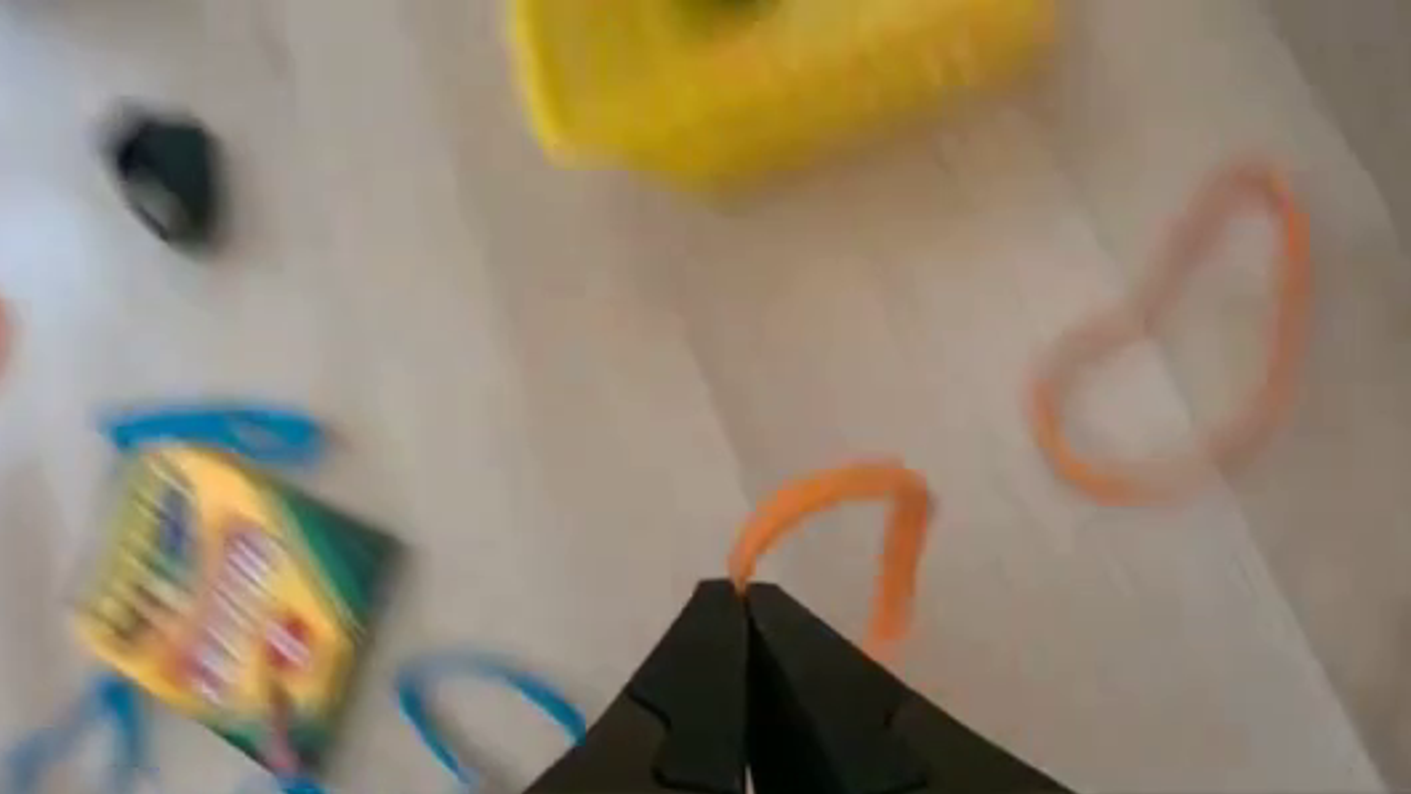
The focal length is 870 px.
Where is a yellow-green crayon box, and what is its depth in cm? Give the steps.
Pixel: (230, 598)
Edges: (174, 707), (285, 485)
Size in the image = √((285 - 174)² + (707 - 485)²) = 248 px
Real size ≈ 7.2 cm
Distance from the camera = focal length × real size / size in the image = 870 × 7.2 / 248 = 25.3 cm
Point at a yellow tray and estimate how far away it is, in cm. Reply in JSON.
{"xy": [698, 91], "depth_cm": 16.2}
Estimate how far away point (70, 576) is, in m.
0.29
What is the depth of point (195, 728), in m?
0.26
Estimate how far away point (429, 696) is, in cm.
23.2
